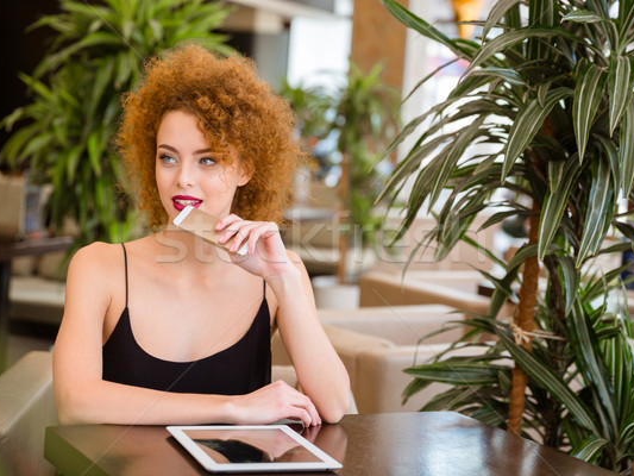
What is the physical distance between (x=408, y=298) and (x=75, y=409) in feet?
9.53

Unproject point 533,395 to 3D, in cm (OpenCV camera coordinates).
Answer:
(54, 39, 204)

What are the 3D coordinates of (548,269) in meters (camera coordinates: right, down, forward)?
(0.55, 0.07, 1.92)

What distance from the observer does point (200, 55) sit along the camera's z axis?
190 centimetres

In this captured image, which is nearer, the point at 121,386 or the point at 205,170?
the point at 121,386

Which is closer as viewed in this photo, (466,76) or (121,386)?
(121,386)

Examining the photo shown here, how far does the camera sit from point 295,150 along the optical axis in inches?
80.9

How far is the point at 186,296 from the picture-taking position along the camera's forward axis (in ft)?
5.39

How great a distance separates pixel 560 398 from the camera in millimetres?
1830

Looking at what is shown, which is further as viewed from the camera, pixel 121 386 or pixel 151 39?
pixel 151 39

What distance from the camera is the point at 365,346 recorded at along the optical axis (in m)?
2.67

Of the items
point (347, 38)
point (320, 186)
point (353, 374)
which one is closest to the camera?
point (353, 374)

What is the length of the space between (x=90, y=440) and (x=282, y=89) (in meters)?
6.15

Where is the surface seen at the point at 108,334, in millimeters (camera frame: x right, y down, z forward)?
(-403, 188, 1579)

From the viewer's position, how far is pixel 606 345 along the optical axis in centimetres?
192

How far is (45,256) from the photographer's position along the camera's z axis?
5.35m

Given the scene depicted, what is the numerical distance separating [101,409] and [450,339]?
2420 millimetres

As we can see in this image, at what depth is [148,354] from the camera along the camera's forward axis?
156 cm

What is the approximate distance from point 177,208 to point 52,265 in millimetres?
4075

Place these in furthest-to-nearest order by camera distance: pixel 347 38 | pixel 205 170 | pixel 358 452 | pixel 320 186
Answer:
pixel 347 38, pixel 320 186, pixel 205 170, pixel 358 452

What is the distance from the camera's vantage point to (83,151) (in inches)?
145

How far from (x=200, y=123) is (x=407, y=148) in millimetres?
6570

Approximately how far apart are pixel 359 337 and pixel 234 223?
4.98ft
